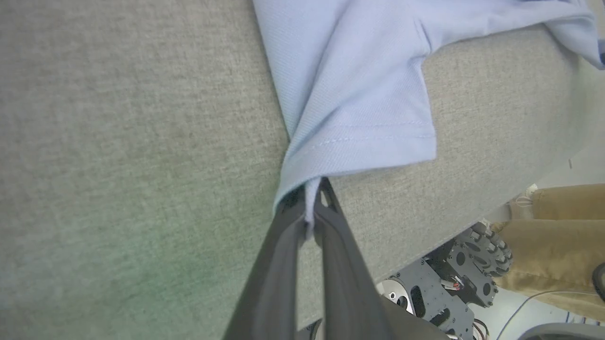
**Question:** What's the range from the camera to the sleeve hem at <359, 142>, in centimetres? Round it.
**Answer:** 11 cm

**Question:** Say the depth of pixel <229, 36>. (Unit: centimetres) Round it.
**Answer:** 9 cm

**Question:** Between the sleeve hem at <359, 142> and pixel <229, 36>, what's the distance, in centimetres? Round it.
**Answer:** 7 cm

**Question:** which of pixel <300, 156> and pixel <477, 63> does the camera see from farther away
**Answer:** pixel <477, 63>

